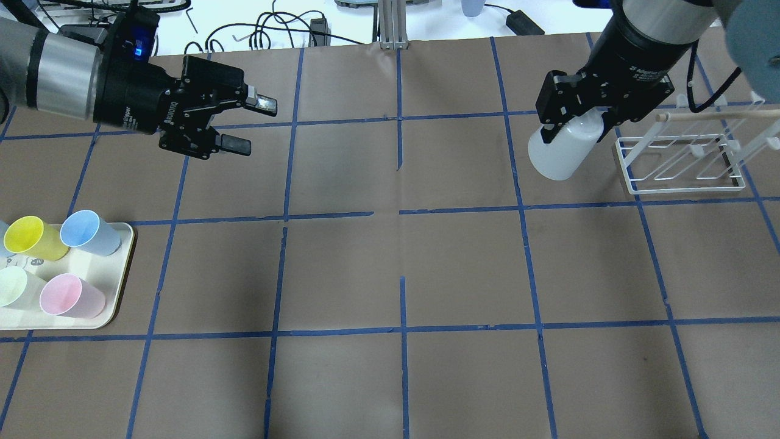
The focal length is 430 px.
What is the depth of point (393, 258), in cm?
84.1
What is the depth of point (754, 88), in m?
0.259
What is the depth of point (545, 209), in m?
0.867
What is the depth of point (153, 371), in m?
0.777
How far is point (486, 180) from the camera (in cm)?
90.3
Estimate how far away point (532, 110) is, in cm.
97.0
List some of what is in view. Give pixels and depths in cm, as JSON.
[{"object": "yellow plastic cup", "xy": [28, 234], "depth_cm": 85.3}, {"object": "aluminium frame post", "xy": [392, 13], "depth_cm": 96.8}, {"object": "cream plastic tray", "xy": [108, 271], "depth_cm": 86.3}, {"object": "pink plastic cup", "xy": [64, 294], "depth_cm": 81.1}, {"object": "pale green plastic cup", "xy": [21, 288], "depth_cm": 78.1}, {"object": "black power adapter", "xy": [320, 25], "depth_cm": 121.8}]
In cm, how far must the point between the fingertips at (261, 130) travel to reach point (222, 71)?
9.7
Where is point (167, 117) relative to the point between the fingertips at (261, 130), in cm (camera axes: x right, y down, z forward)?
-8.7, -0.2, -5.7
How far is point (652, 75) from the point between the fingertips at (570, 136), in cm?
15.0
